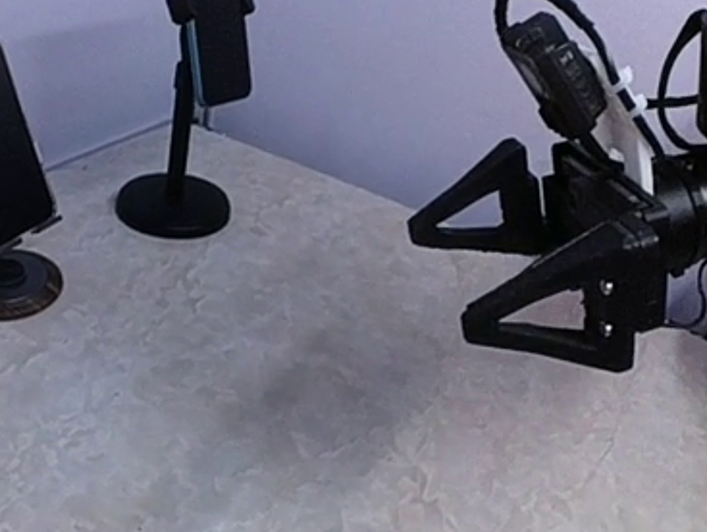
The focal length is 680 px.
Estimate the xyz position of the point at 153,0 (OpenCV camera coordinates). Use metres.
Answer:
(-0.236, -0.326, 0.763)

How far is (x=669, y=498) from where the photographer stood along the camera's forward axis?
0.46 m

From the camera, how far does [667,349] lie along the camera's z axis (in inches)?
25.24

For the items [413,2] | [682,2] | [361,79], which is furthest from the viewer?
[361,79]

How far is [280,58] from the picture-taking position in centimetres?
86.0

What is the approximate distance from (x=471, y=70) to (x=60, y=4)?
1.509 feet

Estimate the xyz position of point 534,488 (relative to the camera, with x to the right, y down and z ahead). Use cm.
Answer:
(12.7, 15.0, 44.1)

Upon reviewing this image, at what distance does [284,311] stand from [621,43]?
464 millimetres

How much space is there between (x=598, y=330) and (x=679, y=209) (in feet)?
0.23

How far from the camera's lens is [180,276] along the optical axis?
1.837ft

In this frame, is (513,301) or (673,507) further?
(673,507)

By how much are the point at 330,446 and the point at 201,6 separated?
0.35 meters

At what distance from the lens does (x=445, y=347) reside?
557 millimetres

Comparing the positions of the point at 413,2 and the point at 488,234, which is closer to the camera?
the point at 488,234

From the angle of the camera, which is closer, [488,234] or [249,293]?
[488,234]

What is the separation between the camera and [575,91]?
0.28 m

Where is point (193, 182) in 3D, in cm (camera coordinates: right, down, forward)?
(-16.3, -8.7, 68.2)

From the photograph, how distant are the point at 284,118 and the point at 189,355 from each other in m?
0.49

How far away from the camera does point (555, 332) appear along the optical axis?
0.29 m

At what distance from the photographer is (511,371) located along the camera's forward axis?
552mm

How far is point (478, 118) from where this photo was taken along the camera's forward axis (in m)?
0.78

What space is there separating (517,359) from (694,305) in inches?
12.98

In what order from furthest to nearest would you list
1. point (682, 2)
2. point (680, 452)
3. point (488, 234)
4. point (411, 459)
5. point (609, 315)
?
point (682, 2) > point (680, 452) > point (411, 459) > point (488, 234) > point (609, 315)
